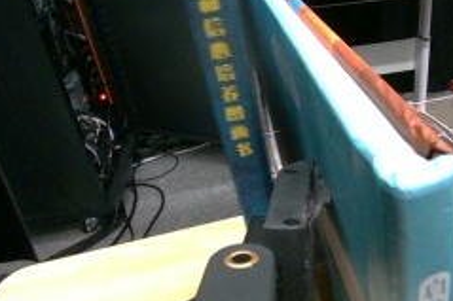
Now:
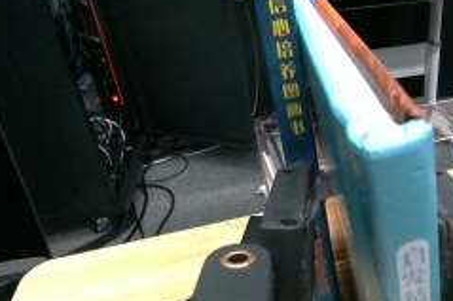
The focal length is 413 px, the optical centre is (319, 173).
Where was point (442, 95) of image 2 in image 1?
[432, 91]
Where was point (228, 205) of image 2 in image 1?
[218, 203]
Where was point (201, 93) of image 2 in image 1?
[190, 91]
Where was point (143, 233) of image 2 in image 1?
[132, 233]
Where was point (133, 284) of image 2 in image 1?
[112, 289]
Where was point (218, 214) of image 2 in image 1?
[209, 212]
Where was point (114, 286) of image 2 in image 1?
[92, 292]
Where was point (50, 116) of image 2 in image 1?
[35, 116]
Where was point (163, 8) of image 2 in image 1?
[150, 5]
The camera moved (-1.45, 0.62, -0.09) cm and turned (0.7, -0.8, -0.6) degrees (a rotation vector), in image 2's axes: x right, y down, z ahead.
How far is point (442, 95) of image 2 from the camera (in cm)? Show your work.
In image 1: (432, 91)
Lens distortion: small
Without the rotation = (432, 91) rotated by (-0.7, 0.8, 0.6) degrees = (439, 97)
Disparity in x = 439 - 442 = -3 px, too small to triangulate
Depth by eye ≈ 231.9 cm
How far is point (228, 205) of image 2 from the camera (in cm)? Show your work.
In image 1: (218, 203)
Lens distortion: small
Without the rotation = (218, 203) rotated by (-0.7, 0.8, 0.6) degrees = (224, 207)
Disparity in x = 224 - 228 = -4 px, too small to triangulate
Depth by eye ≈ 157.7 cm
